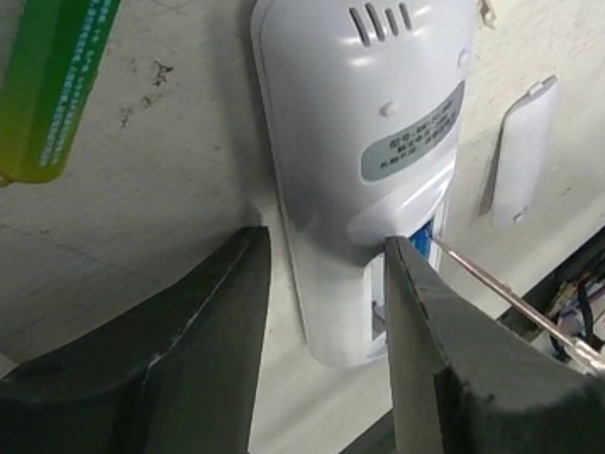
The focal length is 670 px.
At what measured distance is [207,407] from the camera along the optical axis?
93 mm

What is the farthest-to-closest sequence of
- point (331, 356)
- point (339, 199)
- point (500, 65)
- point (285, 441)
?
point (285, 441)
point (331, 356)
point (500, 65)
point (339, 199)

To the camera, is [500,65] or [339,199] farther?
[500,65]

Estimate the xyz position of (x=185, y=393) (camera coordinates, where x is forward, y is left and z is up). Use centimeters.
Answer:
(8.2, 1.4, -2.0)

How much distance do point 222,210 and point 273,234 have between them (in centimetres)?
2.3

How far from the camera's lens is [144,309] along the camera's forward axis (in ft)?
0.328

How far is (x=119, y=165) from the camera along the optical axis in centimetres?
11.0

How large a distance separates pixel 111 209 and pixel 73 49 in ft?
0.136

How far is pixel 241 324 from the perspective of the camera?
0.118 metres

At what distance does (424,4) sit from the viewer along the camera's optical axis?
0.358 feet

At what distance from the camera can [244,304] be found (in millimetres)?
120

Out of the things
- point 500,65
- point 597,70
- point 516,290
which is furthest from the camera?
point 516,290

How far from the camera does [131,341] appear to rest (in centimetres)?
8.7

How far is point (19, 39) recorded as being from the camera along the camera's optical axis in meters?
0.079

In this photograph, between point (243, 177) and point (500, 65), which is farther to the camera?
point (500, 65)

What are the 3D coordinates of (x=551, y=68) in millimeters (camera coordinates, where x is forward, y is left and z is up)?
(206, -80, 51)

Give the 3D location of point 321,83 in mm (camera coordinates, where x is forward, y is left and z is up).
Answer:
(111, -3, 24)

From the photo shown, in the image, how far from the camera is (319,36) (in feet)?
0.344

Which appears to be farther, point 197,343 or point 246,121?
point 246,121

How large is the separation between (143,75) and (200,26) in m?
0.012

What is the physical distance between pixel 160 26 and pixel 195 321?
0.043 metres

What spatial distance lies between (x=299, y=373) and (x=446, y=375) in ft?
0.531

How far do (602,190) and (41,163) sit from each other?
35.5cm
